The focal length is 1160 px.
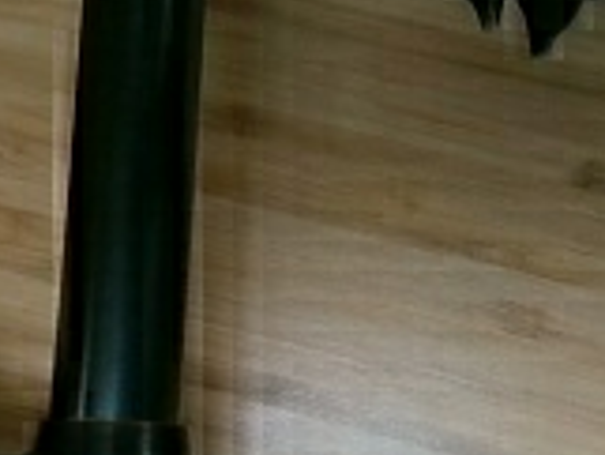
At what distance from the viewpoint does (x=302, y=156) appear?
272 millimetres

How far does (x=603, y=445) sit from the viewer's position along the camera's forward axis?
25.7 centimetres

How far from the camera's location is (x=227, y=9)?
28.0 cm

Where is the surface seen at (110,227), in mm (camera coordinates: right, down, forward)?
(-33, 0, 200)

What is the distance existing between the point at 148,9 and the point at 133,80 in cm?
1.4

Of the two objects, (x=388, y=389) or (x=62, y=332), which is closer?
(x=62, y=332)

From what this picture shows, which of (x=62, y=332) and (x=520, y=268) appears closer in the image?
(x=62, y=332)

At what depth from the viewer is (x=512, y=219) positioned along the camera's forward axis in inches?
10.56

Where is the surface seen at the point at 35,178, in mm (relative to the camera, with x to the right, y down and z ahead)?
(-63, -12, 273)

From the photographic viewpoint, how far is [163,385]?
0.647 feet

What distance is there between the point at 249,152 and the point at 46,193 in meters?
0.049

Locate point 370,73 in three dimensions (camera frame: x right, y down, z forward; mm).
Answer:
(16, -37, 276)

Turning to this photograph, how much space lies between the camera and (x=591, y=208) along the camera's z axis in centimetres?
26.8

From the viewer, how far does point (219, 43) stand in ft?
0.912

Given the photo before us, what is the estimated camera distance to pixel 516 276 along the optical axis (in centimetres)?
26.5

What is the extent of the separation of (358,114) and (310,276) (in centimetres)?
4.0

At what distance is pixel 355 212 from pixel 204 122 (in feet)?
0.137

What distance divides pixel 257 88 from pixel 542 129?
0.068 metres

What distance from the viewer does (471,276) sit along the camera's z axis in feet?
0.871

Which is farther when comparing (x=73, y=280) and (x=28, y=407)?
(x=28, y=407)

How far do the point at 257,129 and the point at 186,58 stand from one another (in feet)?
0.210
